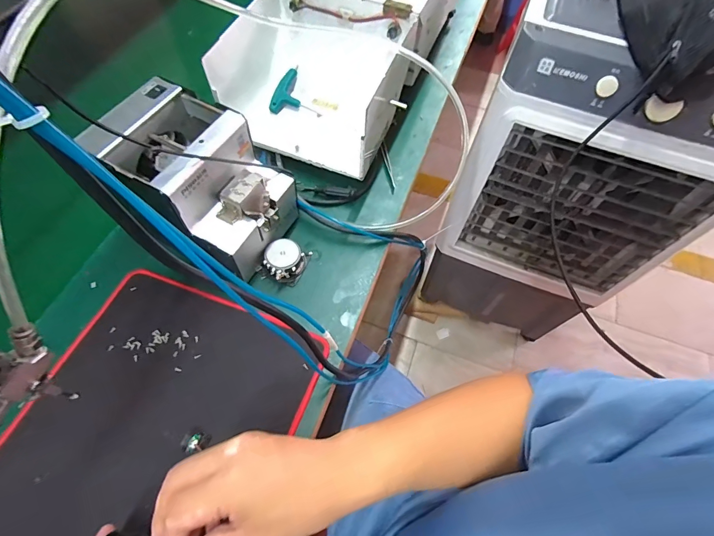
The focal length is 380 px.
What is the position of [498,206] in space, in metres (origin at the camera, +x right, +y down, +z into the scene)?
(0.289, -0.125, 0.776)

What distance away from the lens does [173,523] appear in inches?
10.28

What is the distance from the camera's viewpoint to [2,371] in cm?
24.5

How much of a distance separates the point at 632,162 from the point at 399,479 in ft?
1.841

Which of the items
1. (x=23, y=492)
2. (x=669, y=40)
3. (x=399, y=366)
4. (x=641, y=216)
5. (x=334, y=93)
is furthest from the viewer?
(x=399, y=366)

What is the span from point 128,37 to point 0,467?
1.829m

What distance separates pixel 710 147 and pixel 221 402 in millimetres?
703

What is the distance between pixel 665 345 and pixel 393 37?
1.319 meters

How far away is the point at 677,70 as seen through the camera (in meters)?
0.451

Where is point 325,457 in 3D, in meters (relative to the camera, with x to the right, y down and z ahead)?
(-0.024, 0.146, 0.293)

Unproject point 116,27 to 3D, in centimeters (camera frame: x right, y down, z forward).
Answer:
(-99.2, -99.4, 157.3)

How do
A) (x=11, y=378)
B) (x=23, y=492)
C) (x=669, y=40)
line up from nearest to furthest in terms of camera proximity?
(x=11, y=378) < (x=23, y=492) < (x=669, y=40)

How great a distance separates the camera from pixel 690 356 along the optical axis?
120.9 cm

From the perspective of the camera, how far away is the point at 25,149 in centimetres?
41.3

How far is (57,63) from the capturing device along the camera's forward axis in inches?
56.47

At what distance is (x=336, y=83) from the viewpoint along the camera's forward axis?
23.42 inches

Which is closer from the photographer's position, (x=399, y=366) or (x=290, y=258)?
(x=290, y=258)

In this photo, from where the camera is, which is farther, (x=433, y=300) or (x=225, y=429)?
(x=433, y=300)

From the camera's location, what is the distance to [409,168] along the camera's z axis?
22.77 inches

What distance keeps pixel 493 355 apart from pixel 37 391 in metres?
1.163

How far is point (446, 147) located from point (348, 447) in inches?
53.26

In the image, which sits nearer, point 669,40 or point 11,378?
point 11,378

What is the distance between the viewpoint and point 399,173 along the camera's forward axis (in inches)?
22.50
